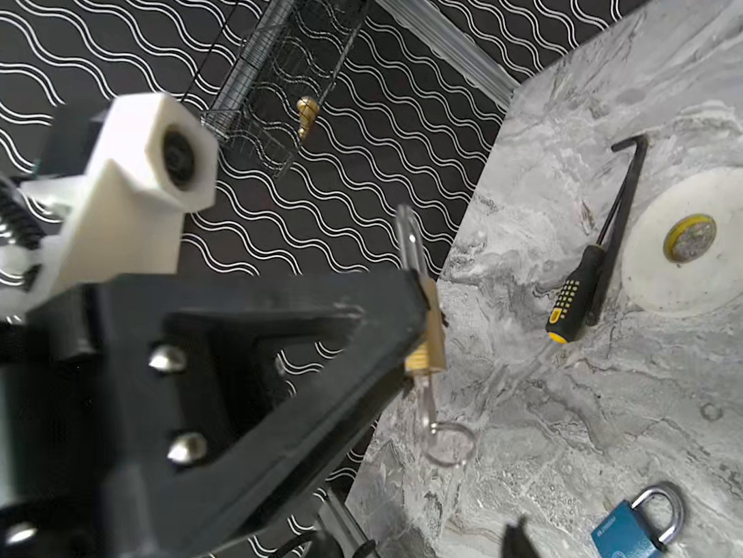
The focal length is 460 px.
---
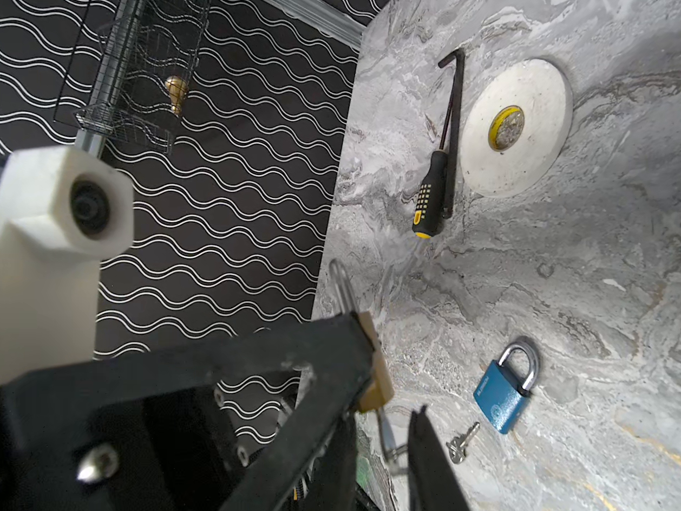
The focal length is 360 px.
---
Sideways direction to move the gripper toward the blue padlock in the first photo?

right

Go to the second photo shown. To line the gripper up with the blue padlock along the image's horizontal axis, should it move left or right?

right

